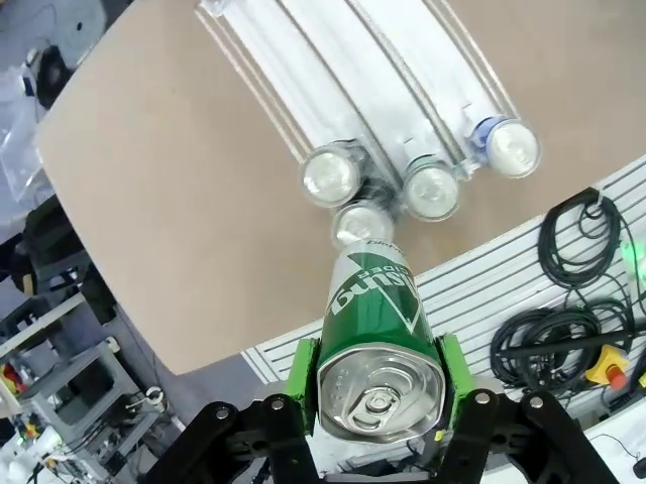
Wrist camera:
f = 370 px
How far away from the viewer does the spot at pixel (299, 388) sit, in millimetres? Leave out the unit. 111
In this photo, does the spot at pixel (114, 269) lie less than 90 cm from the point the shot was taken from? yes
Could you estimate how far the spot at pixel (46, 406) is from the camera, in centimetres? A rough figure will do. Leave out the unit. 141
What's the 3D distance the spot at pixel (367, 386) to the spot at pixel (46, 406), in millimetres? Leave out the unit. 2128
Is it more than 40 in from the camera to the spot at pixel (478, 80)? no
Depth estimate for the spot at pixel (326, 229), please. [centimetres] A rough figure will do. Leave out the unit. 50
